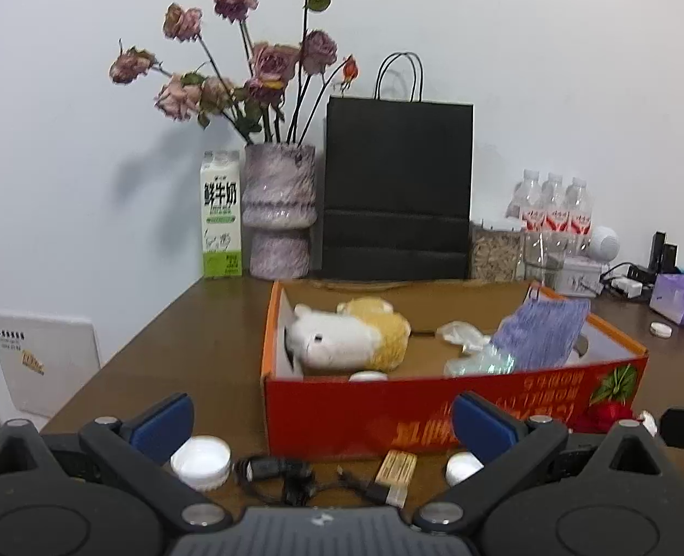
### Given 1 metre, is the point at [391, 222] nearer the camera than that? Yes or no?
Yes.

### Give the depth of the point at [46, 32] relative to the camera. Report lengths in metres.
Estimated at 0.676 metres.

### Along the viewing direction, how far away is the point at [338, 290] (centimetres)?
Close to 47.2 centimetres.

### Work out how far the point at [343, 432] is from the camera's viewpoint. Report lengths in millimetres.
Close to 261 millimetres.

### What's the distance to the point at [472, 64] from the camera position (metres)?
Estimated at 0.715 metres.

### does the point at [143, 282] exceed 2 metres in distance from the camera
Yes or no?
No.

